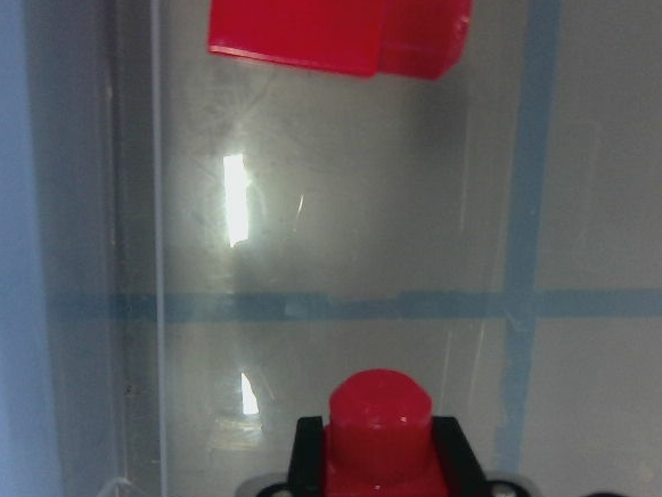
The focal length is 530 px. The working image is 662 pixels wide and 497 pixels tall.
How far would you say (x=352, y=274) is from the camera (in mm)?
180

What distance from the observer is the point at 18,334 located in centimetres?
17.4

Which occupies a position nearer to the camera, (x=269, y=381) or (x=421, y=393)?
(x=421, y=393)

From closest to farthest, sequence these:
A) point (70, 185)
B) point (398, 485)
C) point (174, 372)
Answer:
point (398, 485), point (70, 185), point (174, 372)

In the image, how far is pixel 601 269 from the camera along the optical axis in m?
0.18

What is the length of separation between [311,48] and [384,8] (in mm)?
21

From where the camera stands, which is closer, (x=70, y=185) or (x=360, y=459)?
(x=360, y=459)

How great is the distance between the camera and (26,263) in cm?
16.7

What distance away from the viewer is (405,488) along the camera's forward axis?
13.9 centimetres

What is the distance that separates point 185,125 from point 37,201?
5.1 centimetres

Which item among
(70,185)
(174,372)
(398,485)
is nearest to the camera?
(398,485)

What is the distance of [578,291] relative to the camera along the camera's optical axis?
7.25 inches

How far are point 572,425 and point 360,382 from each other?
9.8cm

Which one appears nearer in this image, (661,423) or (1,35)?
(1,35)

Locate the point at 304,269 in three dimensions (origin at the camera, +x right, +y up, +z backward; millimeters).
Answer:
(-9, -7, -179)

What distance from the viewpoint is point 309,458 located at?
0.436 ft

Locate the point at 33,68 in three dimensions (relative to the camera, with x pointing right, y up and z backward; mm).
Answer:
(-85, 52, -153)

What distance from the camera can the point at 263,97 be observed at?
16.1cm

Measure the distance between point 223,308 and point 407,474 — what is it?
8.1cm

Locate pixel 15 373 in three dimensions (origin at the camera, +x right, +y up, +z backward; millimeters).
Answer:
(-106, -42, -178)

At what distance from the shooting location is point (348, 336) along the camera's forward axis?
0.19m

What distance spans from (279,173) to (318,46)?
47 millimetres

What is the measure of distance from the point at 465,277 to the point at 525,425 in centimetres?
6.6
